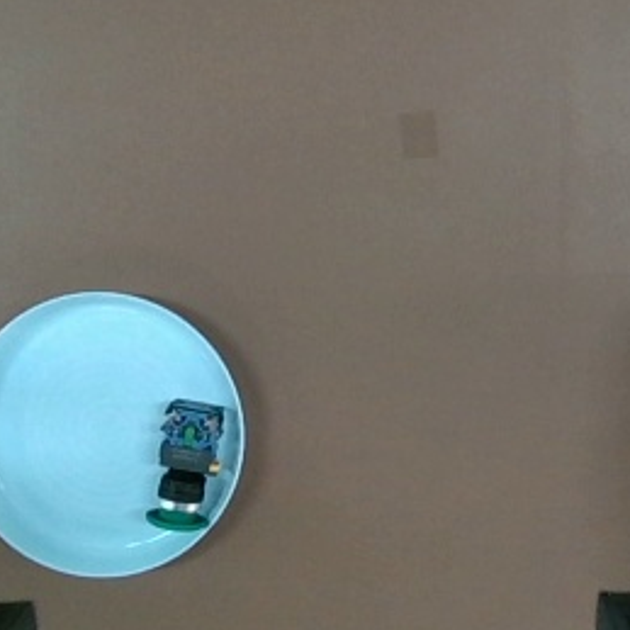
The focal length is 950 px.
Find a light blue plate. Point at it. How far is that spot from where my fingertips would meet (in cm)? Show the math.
Where the fingertips would meet: at (322, 612), depth ≈ 16.4 cm
Light blue plate: at (64, 402), depth ≈ 61.3 cm
Ahead = object depth − fingertip depth = 61.3 − 16.4 = 44.9 cm
Right of the fingertips ≈ -19.7 cm
Down from the fingertips ≈ 3.3 cm
Straight-line distance = √(ahead² + right² + down²) = √(44.9² + (-19.7)² + 3.3²) = 49.1 cm
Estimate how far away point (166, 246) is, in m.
0.614
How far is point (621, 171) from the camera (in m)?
0.612
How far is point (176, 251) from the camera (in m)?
0.614
